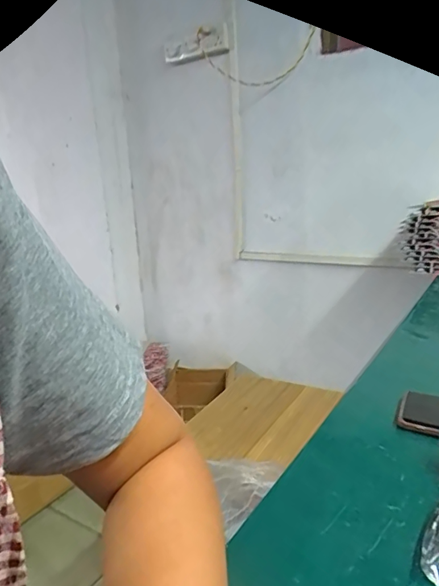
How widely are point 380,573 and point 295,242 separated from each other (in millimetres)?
1331

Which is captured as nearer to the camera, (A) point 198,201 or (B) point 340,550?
(B) point 340,550

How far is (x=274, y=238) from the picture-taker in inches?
64.20

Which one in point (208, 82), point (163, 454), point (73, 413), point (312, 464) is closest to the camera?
point (73, 413)

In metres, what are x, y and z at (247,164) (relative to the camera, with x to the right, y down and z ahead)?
(0.099, -0.461, 1.626)

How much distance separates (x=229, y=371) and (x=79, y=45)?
1313 millimetres

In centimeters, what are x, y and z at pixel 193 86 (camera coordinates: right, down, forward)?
(-9.4, -73.2, 161.1)

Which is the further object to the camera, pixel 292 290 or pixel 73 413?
pixel 292 290

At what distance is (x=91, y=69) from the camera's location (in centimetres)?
165.2

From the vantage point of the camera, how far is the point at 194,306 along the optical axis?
1.867m

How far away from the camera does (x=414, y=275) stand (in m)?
1.150

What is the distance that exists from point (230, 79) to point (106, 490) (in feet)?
4.783

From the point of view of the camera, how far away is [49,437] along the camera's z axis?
24.5 cm

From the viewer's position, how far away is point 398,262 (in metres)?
1.186

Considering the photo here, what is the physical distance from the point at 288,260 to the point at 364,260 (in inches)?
13.19

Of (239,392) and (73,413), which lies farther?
(239,392)

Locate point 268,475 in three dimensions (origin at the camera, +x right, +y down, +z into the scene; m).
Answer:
(0.070, 0.259, 0.646)

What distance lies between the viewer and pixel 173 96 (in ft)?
5.513

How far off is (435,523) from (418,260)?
34.16 inches

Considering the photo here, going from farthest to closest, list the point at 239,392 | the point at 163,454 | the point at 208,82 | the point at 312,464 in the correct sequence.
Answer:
the point at 208,82
the point at 239,392
the point at 312,464
the point at 163,454

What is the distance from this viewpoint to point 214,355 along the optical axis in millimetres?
1809

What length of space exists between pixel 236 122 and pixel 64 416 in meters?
1.523

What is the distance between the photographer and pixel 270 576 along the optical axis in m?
0.307
